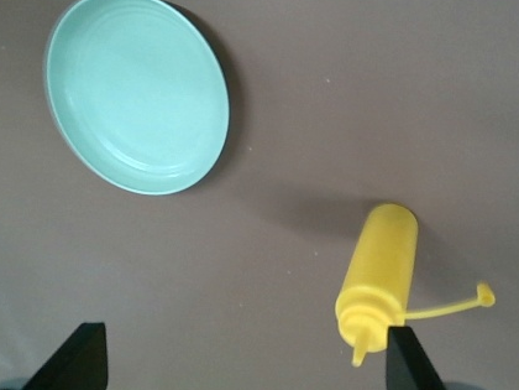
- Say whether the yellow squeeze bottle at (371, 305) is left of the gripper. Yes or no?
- No
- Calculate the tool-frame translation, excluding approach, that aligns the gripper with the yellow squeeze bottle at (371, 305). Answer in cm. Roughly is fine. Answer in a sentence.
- Go 7 cm right and 5 cm down.
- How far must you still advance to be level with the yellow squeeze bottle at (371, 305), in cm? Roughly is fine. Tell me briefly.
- Still 15 cm.
